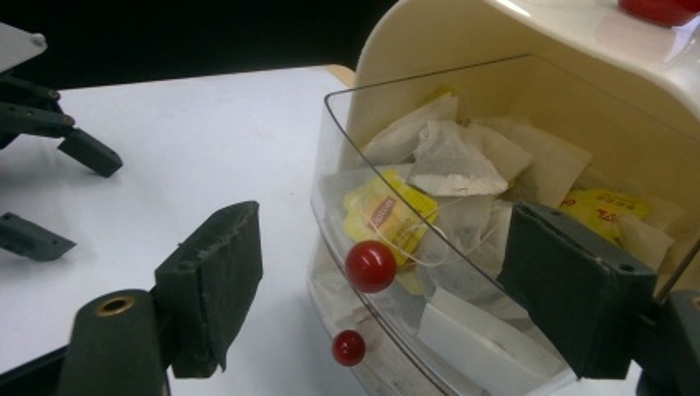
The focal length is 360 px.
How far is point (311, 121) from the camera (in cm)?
42.2
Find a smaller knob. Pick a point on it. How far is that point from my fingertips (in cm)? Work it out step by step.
Where the fingertips would meet: pixel (377, 218), depth ≈ 11.2 cm
Smaller knob: pixel (349, 347), depth ≈ 17.7 cm
Forward = object depth − fingertip depth = 17.7 − 11.2 = 6.5 cm
Right of the fingertips ≈ -0.9 cm
Down from the fingertips ≈ 6.7 cm
Straight-line distance = √(forward² + right² + down²) = √(6.5² + (-0.9)² + 6.7²) = 9.4 cm
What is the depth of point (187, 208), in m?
0.292
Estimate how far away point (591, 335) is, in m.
0.068
